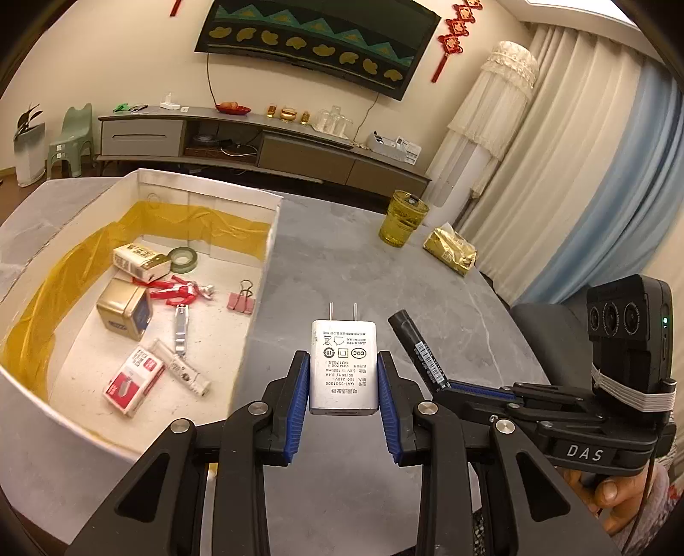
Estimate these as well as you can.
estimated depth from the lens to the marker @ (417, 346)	0.15 m.
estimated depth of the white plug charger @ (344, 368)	0.11 m.
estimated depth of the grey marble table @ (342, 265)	0.47 m.
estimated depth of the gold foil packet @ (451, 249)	0.61 m.
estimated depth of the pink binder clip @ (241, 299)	0.31 m.
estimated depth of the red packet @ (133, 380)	0.18 m.
